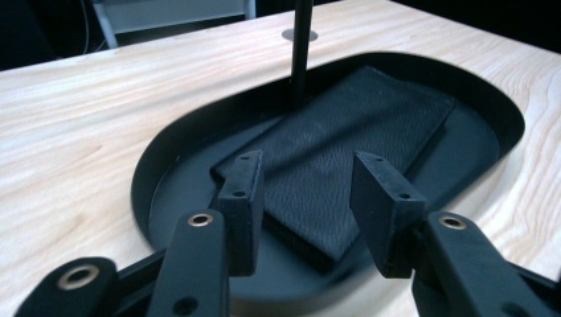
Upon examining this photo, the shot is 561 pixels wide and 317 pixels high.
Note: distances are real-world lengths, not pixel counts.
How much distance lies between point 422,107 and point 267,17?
0.985ft

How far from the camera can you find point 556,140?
9.69 inches

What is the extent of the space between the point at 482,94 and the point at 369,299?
0.721 feet

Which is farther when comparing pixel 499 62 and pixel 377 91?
pixel 499 62

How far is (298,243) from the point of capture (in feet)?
0.491

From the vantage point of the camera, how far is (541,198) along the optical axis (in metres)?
0.198

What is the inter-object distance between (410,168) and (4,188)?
27.0 cm

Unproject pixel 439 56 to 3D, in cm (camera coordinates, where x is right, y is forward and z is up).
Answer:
(20.3, 36.4, 13.1)

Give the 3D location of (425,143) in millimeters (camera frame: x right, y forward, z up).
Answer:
(105, 208, 11)

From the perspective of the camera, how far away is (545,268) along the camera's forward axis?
0.529 ft

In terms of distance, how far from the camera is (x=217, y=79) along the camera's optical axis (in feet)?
0.982

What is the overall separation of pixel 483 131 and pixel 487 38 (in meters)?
0.251

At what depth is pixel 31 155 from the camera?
0.683 ft

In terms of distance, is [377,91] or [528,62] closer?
[377,91]

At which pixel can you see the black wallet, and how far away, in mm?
[344,159], 189 mm

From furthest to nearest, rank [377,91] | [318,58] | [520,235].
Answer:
1. [318,58]
2. [377,91]
3. [520,235]

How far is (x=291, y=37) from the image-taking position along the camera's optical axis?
386 mm

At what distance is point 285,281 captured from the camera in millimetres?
148
